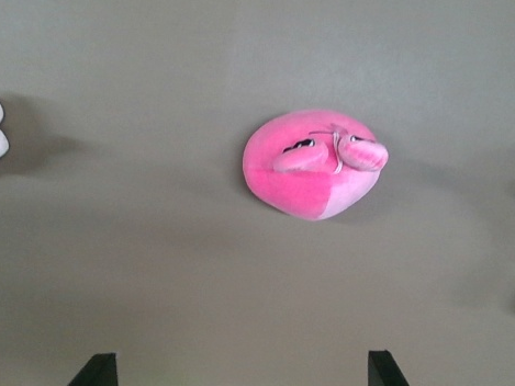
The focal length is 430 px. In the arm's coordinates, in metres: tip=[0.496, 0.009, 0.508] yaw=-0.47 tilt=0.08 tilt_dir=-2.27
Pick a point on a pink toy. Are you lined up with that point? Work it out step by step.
Pink toy: at (313, 165)
Where the gripper would land: (266, 188)
Gap right in the picture: about 0.058 m
Gap up in the picture: about 0.036 m
Picture right, in the arm's axes = (cos(yaw), sin(yaw)) = (cos(-0.47), sin(-0.47)) = (0.892, -0.453)
Picture up, in the arm's axes = (-sin(yaw), cos(yaw)) = (0.453, 0.892)
Move = gap right * picture right + gap up * picture up = 0.058 * (0.892, -0.453) + 0.036 * (0.453, 0.892) = (0.068, 0.006) m
Goal = tip + move = (0.496, 0.009) + (0.068, 0.006) = (0.564, 0.015) m
Distance to move = sqrt(0.068^2 + 0.006^2) = 0.068 m
Lined up (within 0.02 m)? 0.068 >= 0.02, so no
